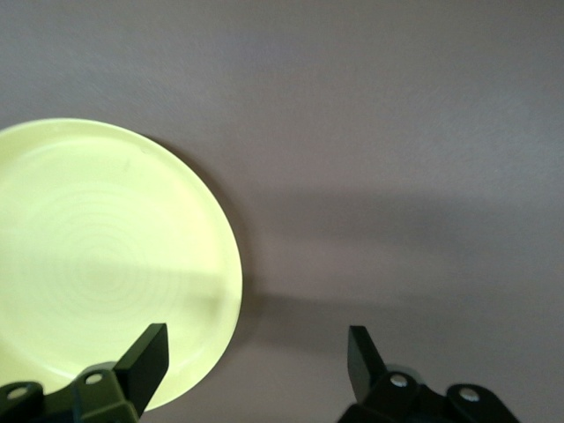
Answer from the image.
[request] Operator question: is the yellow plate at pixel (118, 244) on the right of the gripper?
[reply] no
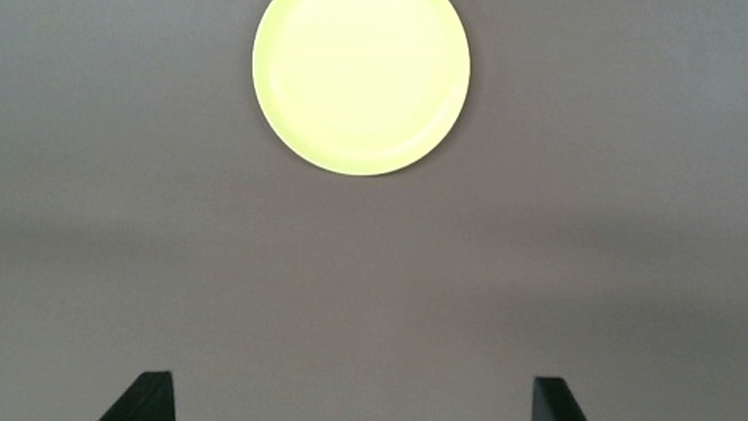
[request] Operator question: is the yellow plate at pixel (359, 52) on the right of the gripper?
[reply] no
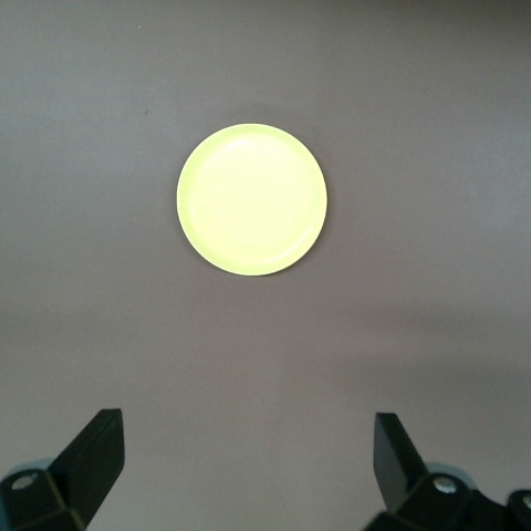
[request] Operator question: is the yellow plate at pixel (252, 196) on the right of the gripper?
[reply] no
